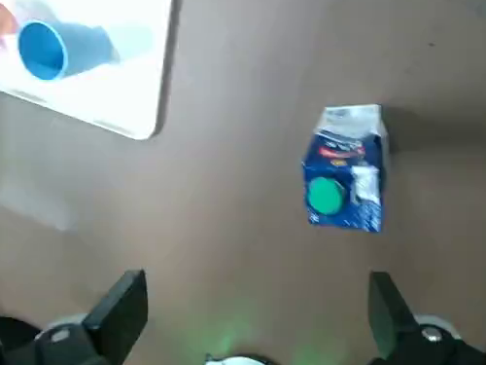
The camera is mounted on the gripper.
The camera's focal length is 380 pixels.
Input: Looking at the wrist camera feed, what's the up/down separation between the blue milk carton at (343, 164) and the gripper's pointing line? Use mm. Digits only. Use signs: + is down.
Output: -20
Input: How far left or right of the fingertips is the blue milk carton? Use mm. Digits only. Use signs: + is right.
Output: +59
Input: how far in front of the tool tip is the blue milk carton, along the approach
Use mm. Digits only.
Output: 157
